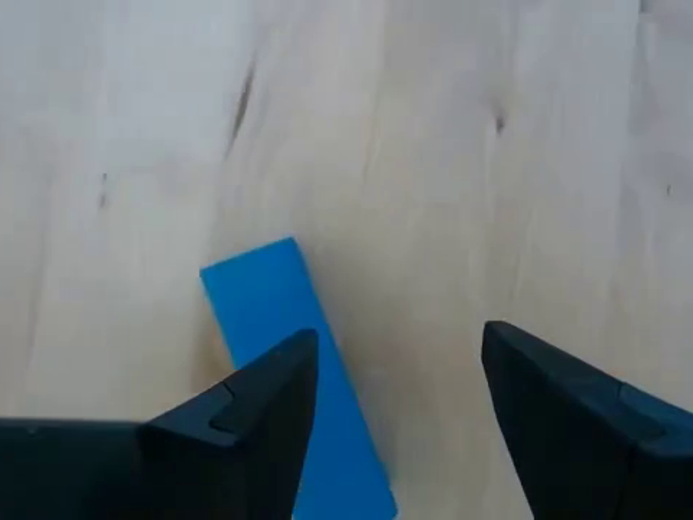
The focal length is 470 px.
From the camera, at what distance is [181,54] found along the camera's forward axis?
0.149 metres

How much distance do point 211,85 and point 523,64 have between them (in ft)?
0.359

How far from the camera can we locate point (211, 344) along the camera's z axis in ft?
0.485

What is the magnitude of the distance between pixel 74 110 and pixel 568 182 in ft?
0.550

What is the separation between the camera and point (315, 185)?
6.09 inches

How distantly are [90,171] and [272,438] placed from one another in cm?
11.7

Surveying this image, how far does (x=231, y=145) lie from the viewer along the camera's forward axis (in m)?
0.151

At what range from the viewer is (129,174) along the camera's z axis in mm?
146

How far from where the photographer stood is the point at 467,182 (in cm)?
16.3

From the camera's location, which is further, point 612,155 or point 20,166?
point 612,155

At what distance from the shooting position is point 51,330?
0.140 meters

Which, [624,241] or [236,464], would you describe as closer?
[236,464]

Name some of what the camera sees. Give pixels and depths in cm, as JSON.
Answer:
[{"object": "flat blue block", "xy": [269, 301], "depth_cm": 14.0}]

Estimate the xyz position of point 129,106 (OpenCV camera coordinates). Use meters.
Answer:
(-0.069, -0.048, 0.146)

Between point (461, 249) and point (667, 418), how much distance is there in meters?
0.103

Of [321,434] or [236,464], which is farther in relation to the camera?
[321,434]

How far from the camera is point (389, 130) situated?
0.522ft

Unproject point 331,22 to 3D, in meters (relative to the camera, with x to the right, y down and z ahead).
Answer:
(-0.005, -0.080, 0.157)
